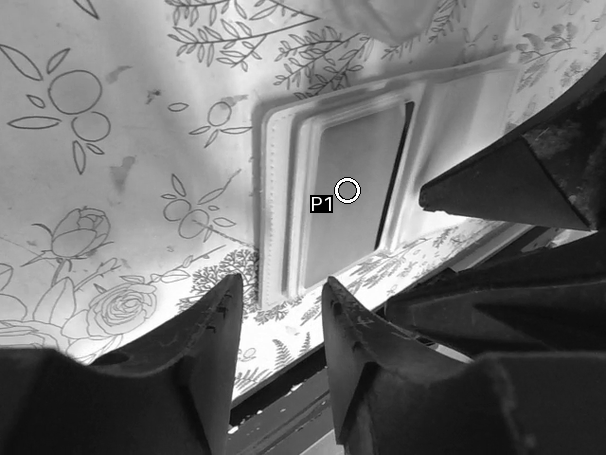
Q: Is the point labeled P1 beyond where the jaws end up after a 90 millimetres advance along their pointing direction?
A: No.
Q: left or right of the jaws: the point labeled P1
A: right
